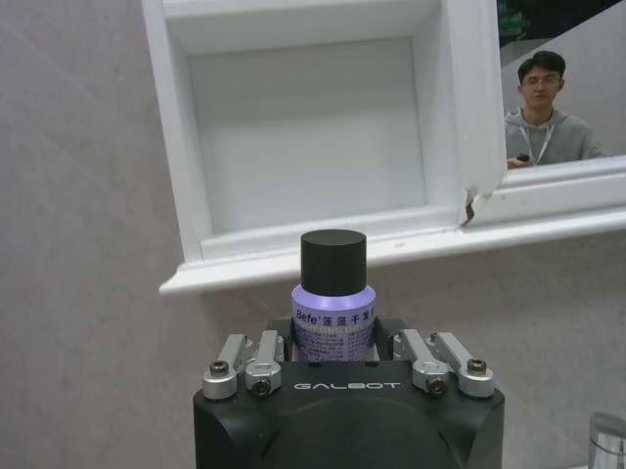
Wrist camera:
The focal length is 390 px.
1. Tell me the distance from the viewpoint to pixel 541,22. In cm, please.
That's 42.5 centimeters.
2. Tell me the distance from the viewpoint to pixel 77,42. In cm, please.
That's 43.1 centimeters.
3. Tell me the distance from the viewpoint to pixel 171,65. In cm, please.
That's 35.7 centimeters.
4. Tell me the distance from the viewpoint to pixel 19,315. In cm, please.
That's 45.9 centimeters.
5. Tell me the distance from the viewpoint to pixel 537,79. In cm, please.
That's 42.9 centimeters.
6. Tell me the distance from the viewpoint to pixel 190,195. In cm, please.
That's 36.8 centimeters.
